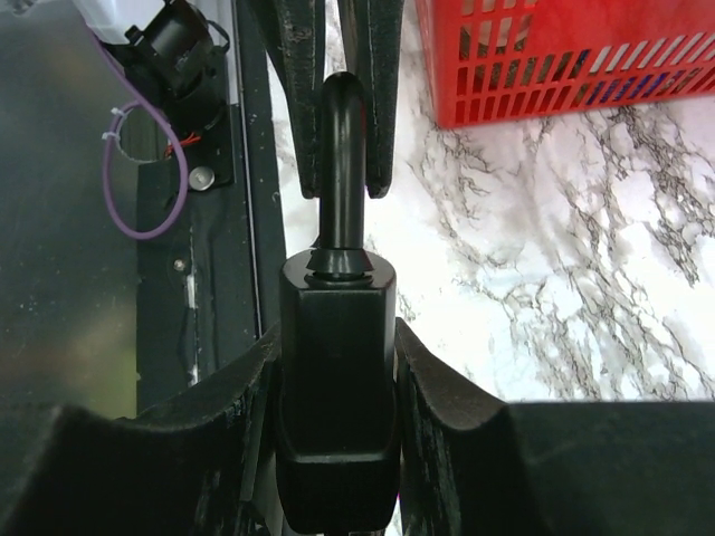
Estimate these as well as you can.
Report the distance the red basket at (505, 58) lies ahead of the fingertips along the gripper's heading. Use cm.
roughly 29.0 centimeters

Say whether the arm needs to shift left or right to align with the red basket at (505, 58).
right

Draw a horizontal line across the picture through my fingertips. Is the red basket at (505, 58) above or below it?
above

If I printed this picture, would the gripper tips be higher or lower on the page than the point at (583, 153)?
lower

